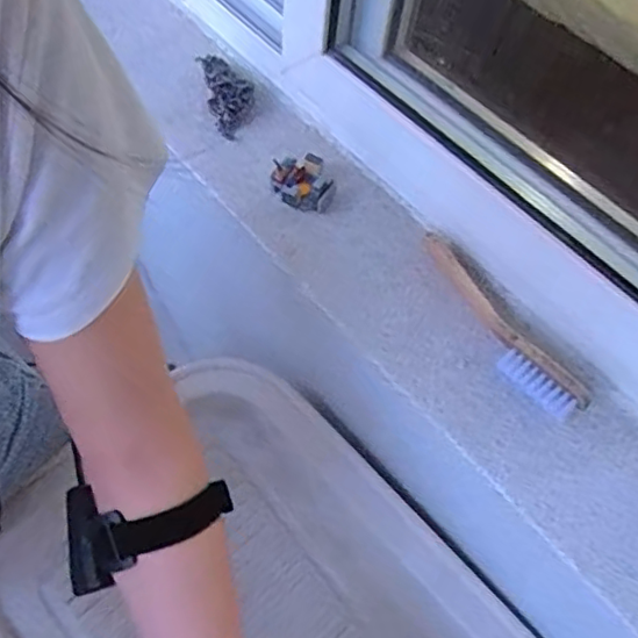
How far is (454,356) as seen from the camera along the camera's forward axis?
582 mm

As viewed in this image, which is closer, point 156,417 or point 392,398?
point 156,417

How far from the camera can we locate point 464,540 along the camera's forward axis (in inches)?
24.51

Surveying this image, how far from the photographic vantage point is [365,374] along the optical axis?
60.5 centimetres

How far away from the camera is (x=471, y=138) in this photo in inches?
22.91

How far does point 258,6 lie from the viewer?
754 mm

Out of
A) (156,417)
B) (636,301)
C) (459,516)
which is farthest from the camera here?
(459,516)

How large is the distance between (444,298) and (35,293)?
1.290 ft

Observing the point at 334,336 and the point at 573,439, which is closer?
the point at 573,439

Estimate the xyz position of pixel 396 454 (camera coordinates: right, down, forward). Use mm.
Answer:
(74, 130, 640)

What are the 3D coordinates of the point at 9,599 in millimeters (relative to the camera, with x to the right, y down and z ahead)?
(-283, 256, 605)

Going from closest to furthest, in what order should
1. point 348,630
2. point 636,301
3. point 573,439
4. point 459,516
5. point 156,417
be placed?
point 156,417, point 636,301, point 573,439, point 459,516, point 348,630

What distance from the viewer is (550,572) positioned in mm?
532

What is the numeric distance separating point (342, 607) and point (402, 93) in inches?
19.84

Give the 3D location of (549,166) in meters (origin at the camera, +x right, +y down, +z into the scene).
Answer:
(0.192, -0.127, 0.565)

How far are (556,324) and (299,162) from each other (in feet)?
0.948

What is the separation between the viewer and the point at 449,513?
2.046ft

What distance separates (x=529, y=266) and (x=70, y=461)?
0.447 meters

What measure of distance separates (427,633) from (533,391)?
269mm

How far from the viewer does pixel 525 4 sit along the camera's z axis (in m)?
1.663

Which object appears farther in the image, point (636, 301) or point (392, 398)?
point (392, 398)

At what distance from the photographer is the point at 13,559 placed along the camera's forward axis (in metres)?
0.608

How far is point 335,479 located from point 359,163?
31.9 cm
